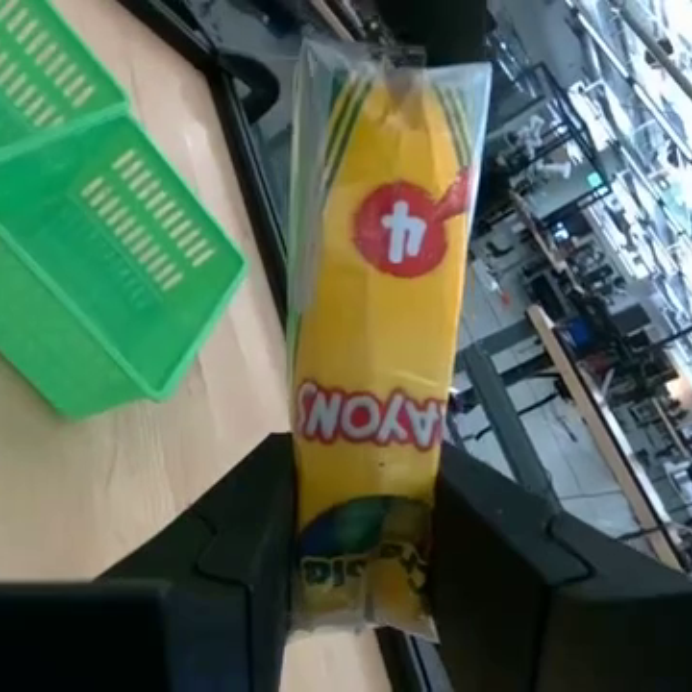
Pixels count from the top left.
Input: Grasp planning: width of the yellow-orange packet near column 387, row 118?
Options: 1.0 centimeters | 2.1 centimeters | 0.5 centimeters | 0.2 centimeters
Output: 2.1 centimeters
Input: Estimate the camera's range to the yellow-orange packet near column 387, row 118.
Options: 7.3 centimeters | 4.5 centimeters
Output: 7.3 centimeters
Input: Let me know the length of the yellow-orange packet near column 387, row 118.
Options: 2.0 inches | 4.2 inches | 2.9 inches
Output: 2.9 inches
